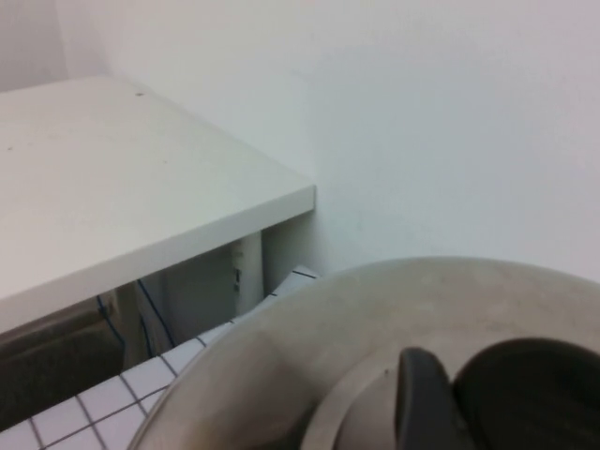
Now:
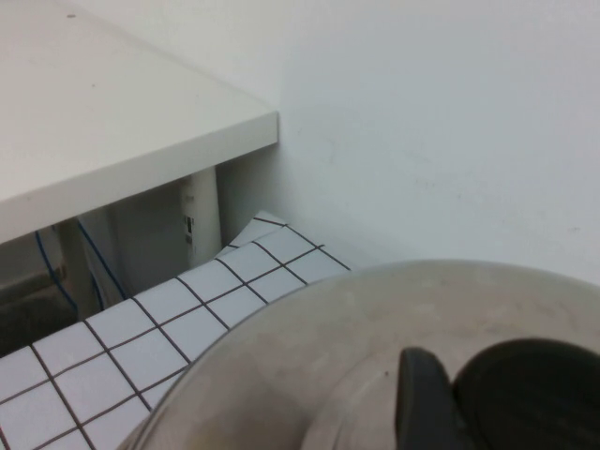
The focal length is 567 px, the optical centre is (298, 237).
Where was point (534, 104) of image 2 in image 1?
[517, 197]
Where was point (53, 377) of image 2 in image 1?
[139, 400]
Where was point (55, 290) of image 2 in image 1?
[104, 325]
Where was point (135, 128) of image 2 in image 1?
[200, 199]
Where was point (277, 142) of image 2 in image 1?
[313, 208]
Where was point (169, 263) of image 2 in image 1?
[215, 307]
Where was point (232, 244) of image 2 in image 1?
[272, 293]
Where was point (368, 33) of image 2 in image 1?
[390, 132]
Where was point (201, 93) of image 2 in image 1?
[251, 168]
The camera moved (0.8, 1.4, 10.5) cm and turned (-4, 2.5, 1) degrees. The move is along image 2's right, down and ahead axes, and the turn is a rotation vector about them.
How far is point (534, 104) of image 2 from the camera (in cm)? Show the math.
Same point in image 1: (517, 197)
Lens distortion: small
Corrected for the turn = (517, 197) rotated by (4, -2.5, -1) degrees = (489, 154)
Shift in y = 154 - 104 = 50 px
Pixels from centre = 154 - 237 = -83 px
Depth = (focal length · move down - pixels from centre · move ahead) / shift = (567 · 1.4 - (-83) · 10.5) / 50 = (793.8 - (-871.5)) / 50 = 1665.3 / 50 = 33.3 cm
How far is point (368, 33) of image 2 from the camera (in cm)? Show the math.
Same point in image 1: (390, 132)
Lens distortion: small
Corrected for the turn = (390, 132) rotated by (4, -2.5, -1) degrees = (364, 90)
Shift in y = 90 - 33 = 57 px
Pixels from centre = 90 - 237 = -147 px
Depth = (focal length · move down - pixels from centre · move ahead) / shift = (567 · 1.4 - (-147) · 10.5) / 57 = (793.8 - (-1543.5)) / 57 = 2337.3 / 57 = 41.0 cm
